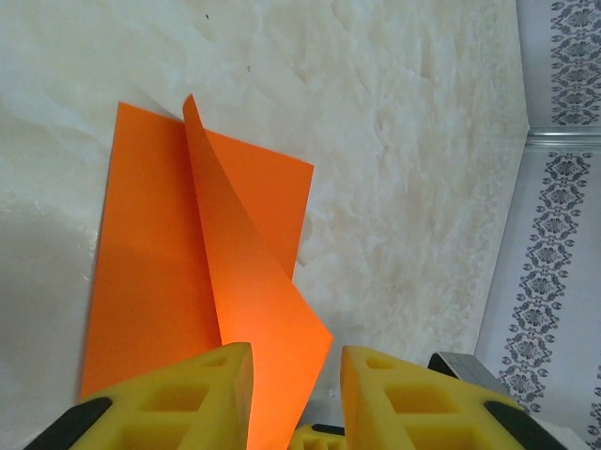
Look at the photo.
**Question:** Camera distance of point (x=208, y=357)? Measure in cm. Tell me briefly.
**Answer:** Somewhere near 8.2 centimetres.

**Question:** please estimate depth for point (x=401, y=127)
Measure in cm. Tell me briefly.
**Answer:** Somewhere near 27.1 centimetres.

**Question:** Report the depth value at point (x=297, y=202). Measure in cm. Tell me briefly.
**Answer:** 18.9 centimetres.

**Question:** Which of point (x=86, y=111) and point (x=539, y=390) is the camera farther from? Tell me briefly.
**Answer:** Point (x=539, y=390), by depth.

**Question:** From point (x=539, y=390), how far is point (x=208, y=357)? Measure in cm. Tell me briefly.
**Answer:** I get 73.6 centimetres.

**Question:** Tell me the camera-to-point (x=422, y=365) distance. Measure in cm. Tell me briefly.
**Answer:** Around 40.7 centimetres.

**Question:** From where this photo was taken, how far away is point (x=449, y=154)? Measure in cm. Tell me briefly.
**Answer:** About 36.4 centimetres from the camera.

